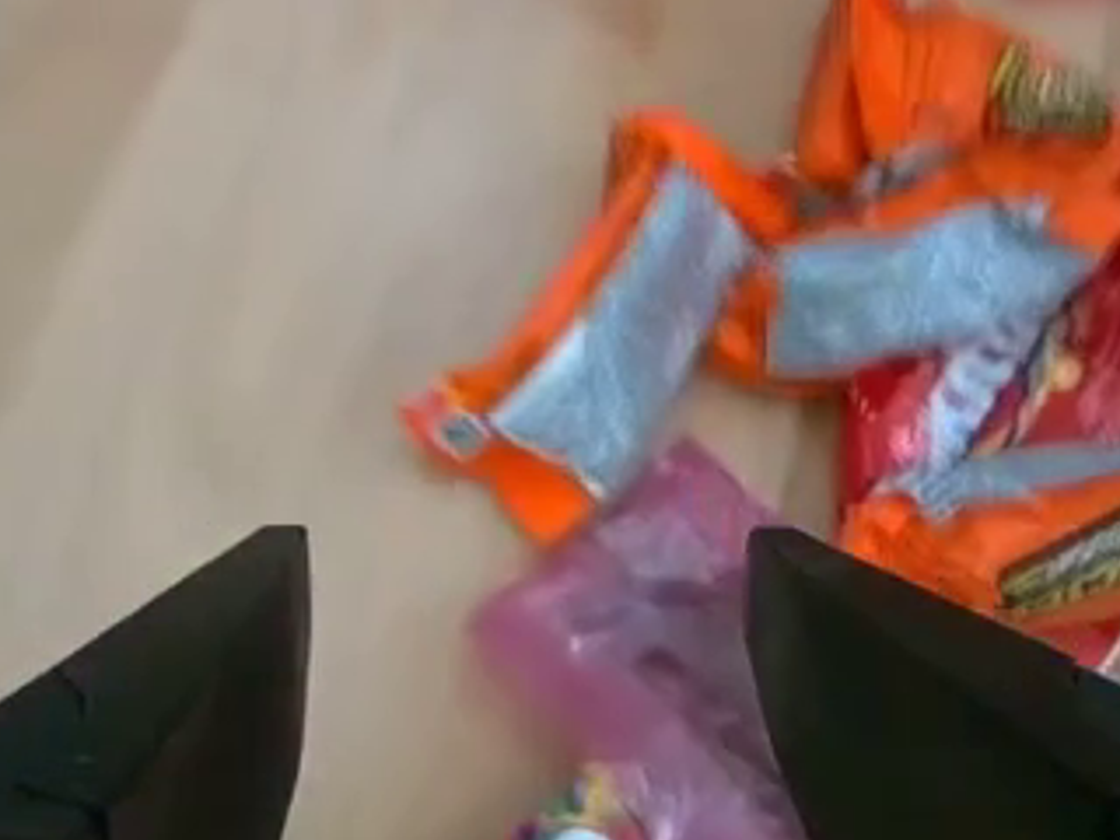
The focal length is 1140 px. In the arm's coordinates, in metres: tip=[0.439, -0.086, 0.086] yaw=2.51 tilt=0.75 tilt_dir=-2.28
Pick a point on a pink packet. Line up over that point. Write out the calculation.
Pink packet: at (617, 624)
Where the gripper would land: (467, 700)
Gap right in the picture ≈ 0.025 m
Gap up in the picture ≈ 0.011 m
Picture right, in the arm's axes = (cos(yaw), sin(yaw)) = (cos(2.51), sin(2.51)) = (-0.807, 0.590)
Picture up, in the arm's axes = (-sin(yaw), cos(yaw)) = (-0.590, -0.807)
Move = gap right × picture right + gap up × picture up = 0.025 × (-0.807, 0.590) + 0.011 × (-0.590, -0.807) = (-0.027, 0.006) m
New position = tip + move = (0.439, -0.086) + (-0.027, 0.006) = (0.412, -0.080) m
Length of the move = √((-0.027)² + 0.006²) = 0.028 m
Lined up to begin with (within 0.02 m)? 0.028 ≥ 0.02, so no
